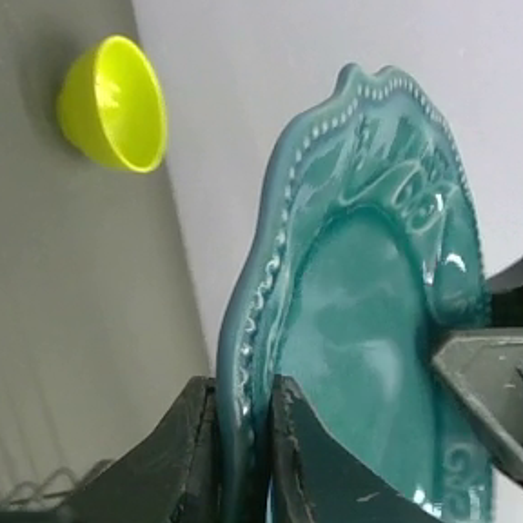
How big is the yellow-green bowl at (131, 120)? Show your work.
Real size ≈ 10.5 cm
Edges: (111, 37), (111, 167)
Size in the image = 167 - 37 = 130 px
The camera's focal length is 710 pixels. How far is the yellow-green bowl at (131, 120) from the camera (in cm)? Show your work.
Distance = focal length * real size / size in the image = 710 * 10.5 / 130 = 57.3 cm
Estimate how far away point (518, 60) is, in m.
0.67
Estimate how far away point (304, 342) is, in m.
0.18
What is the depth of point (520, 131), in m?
0.69
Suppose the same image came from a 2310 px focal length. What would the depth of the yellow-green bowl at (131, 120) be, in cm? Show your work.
Distance = focal length * real size / size in the image = 2310 * 10.5 / 130 = 186.6 cm
